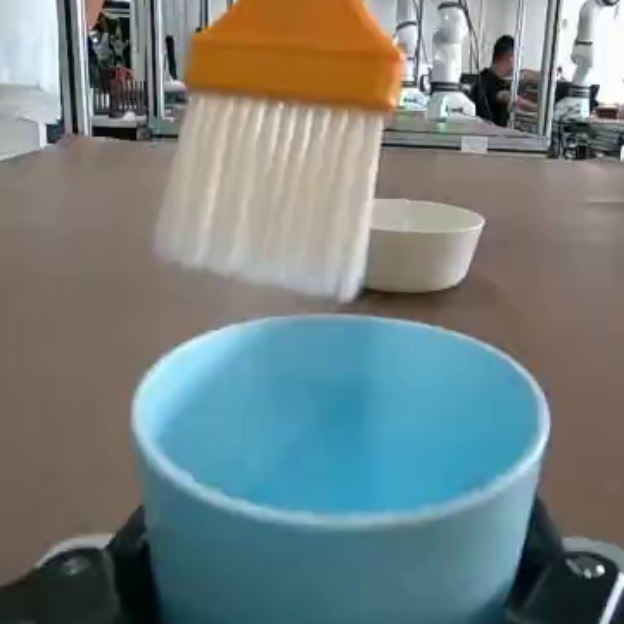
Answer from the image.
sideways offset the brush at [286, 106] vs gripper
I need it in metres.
left 0.016 m
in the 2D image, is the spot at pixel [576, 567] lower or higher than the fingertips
lower
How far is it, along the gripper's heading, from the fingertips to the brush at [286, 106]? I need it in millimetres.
around 10 mm
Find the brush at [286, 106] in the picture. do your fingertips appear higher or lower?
lower
